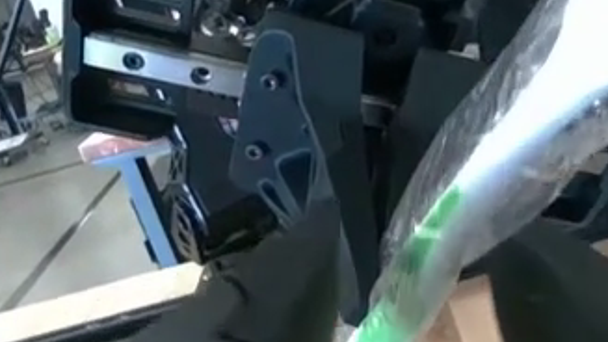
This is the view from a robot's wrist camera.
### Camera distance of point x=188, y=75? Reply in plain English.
About 18.4 centimeters from the camera.

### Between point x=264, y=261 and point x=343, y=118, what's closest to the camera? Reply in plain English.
Point x=264, y=261.

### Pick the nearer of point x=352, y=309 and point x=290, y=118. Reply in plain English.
Closer: point x=352, y=309

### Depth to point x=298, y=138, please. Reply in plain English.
I'd say 17.6 centimeters.

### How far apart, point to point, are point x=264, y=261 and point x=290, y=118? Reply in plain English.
About 9.6 centimeters.

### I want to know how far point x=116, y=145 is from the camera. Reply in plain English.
It's about 157.5 centimeters away.

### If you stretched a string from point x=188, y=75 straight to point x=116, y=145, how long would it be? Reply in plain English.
Roughly 145.9 centimeters in a straight line.

